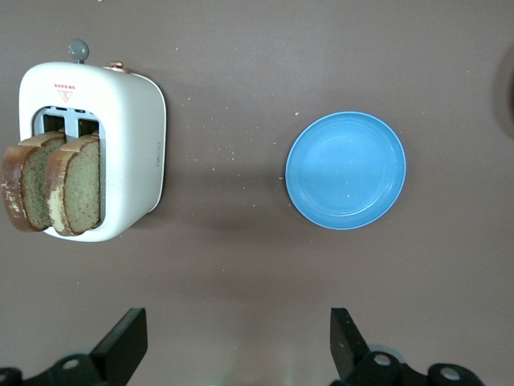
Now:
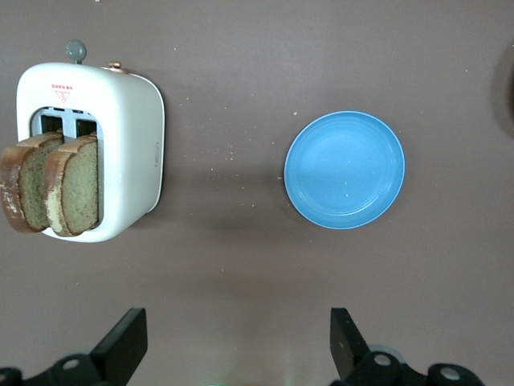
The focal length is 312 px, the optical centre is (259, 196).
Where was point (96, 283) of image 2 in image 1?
[97, 283]
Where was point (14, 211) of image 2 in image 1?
[17, 210]
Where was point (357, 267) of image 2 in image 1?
[358, 267]
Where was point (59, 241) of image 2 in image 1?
[61, 241]
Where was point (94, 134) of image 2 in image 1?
[96, 134]
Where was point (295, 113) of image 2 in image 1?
[296, 114]
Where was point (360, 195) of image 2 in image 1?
[361, 196]
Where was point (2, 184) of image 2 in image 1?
[5, 183]
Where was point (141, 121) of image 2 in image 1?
[143, 121]
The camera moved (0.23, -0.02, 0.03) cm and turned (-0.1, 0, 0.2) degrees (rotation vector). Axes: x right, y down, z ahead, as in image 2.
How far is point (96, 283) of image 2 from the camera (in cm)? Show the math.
Match in image 1: (97, 283)
Lens distortion: small
Without the rotation = (97, 283) rotated by (0.1, 0, -0.2) degrees = (97, 283)
Disparity in x = 97 - 96 = 1 px, too small to triangulate
Estimated depth ≈ 60.6 cm
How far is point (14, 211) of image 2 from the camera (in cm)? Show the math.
Match in image 1: (17, 210)
Lens distortion: small
Without the rotation = (17, 210) rotated by (0.1, 0, -0.2) degrees = (17, 210)
Disparity in x = 17 - 14 = 3 px, too small to triangulate
Estimated depth ≈ 31.8 cm
